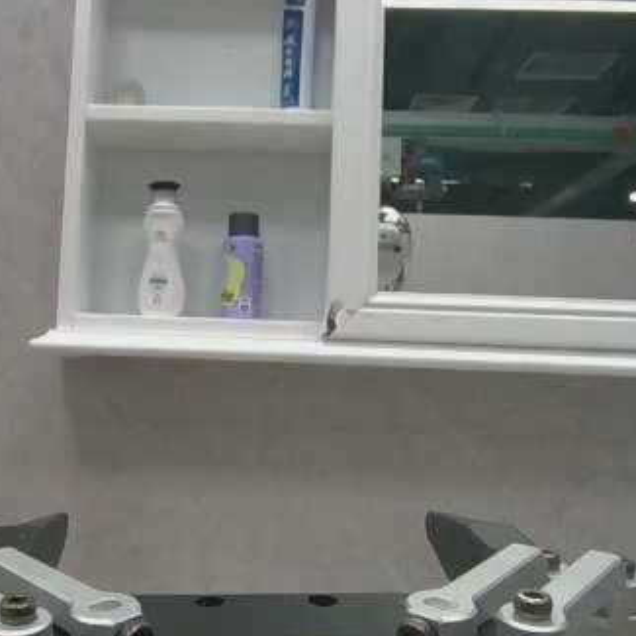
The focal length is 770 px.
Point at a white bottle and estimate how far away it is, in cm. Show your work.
Pixel: (159, 300)
Edges: (160, 181), (160, 316)
Size in pixels = 316 - 181 = 135 px
Physical size: about 14.3 cm
Distance from the camera = focal length * physical size / size in pixels = 770 * 14.3 / 135 = 81.6 cm
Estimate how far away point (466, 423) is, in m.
0.831
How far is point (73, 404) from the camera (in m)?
0.870
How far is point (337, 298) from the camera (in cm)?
75.1
